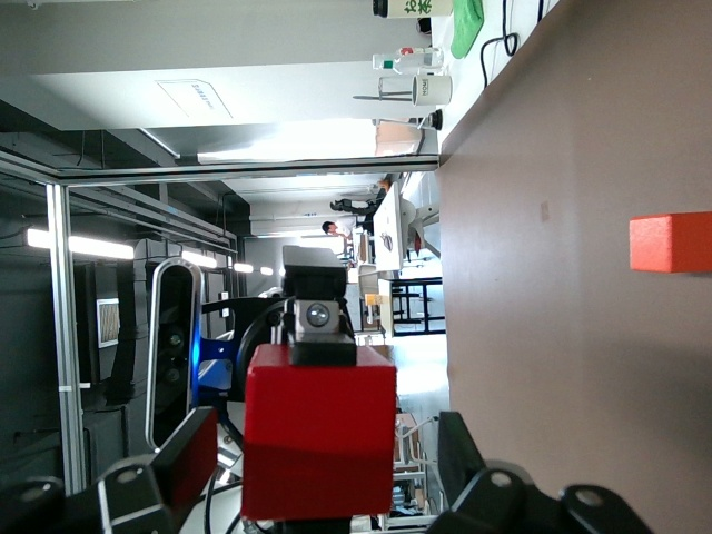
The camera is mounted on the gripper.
1. Before grasping, in my camera's picture, do I need to go up or down to point straight at the red block at (317, 422)?
Up
2. From the camera, how far is the red block at (317, 422)? Spell it out.
Fourteen centimetres
